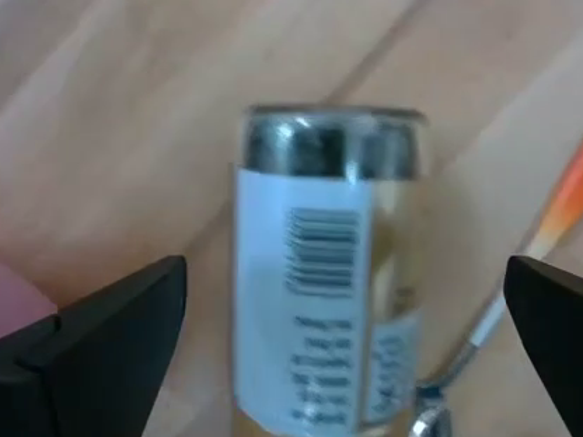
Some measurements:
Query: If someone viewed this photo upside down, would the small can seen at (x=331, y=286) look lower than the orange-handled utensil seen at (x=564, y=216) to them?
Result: no
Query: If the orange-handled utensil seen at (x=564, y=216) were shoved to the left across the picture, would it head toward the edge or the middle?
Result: the middle
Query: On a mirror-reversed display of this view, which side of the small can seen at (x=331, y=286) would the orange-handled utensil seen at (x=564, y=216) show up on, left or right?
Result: left
